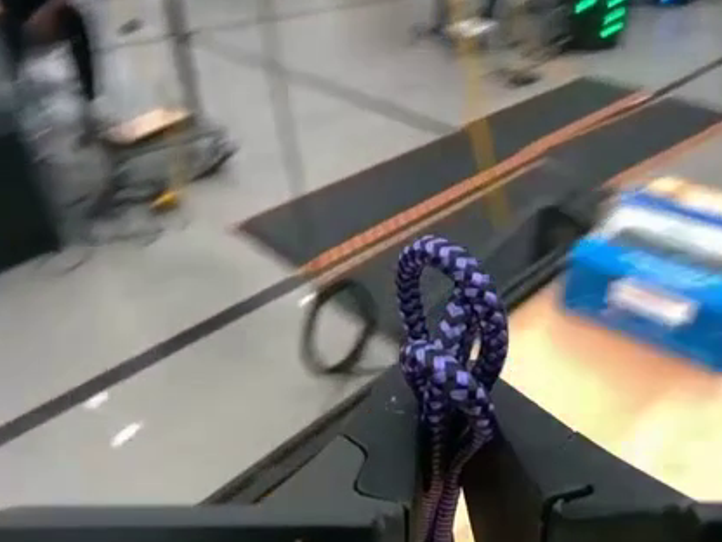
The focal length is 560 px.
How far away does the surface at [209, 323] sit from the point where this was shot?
Depth: 194.2 cm.
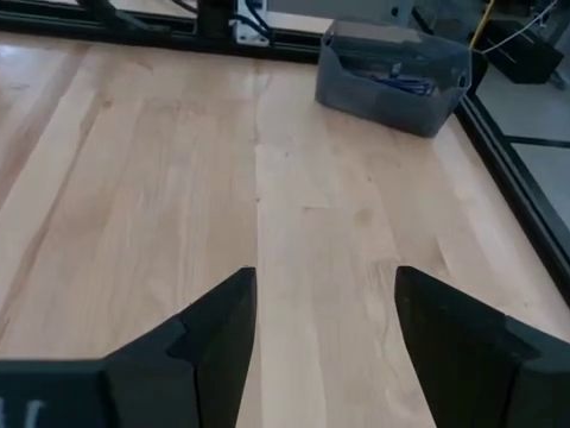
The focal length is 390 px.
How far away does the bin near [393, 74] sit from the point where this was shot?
Depth: 52.0 cm.
